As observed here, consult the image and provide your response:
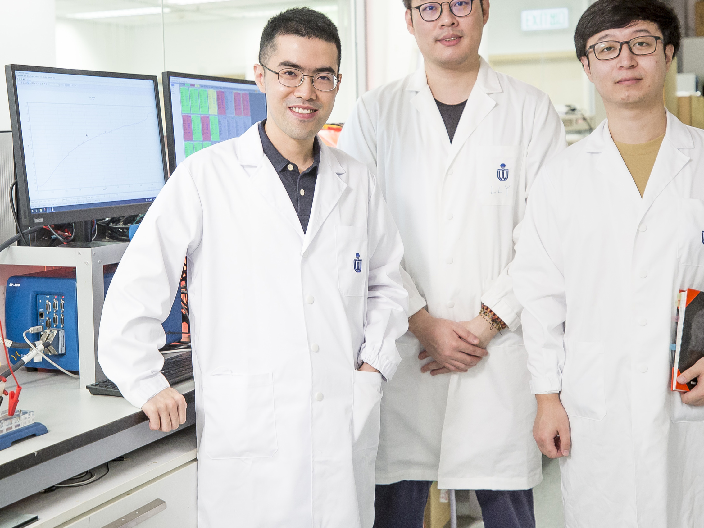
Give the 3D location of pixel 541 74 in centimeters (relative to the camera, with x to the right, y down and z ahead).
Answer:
(148, -148, 676)

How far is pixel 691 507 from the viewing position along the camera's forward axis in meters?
1.60

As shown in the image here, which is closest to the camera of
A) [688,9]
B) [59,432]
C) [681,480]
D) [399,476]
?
[59,432]

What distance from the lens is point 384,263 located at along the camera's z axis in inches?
67.8

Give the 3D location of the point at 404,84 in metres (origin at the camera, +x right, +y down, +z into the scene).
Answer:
(0.12, -0.42, 2.00)

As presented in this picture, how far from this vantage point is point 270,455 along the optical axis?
1.47m

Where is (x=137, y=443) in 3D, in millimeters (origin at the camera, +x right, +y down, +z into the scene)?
(-364, 305, 1474)

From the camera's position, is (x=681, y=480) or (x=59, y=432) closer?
(x=59, y=432)

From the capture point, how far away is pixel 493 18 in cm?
657

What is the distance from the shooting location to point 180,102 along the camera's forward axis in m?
2.04

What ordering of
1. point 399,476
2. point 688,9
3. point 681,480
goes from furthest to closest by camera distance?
1. point 688,9
2. point 399,476
3. point 681,480

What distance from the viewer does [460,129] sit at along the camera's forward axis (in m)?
1.88

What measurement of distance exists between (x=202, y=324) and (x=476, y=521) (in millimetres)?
1810

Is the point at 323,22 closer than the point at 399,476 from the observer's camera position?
Yes

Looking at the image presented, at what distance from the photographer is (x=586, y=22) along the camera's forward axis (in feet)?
5.39

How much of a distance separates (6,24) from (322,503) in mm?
1660

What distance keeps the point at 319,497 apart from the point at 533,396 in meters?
0.59

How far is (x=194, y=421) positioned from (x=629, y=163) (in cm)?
95

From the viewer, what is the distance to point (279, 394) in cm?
148

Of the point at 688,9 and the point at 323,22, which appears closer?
the point at 323,22

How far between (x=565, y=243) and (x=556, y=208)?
2.9 inches

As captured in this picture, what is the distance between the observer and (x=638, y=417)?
1574 mm

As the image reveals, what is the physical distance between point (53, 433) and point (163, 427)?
185 mm
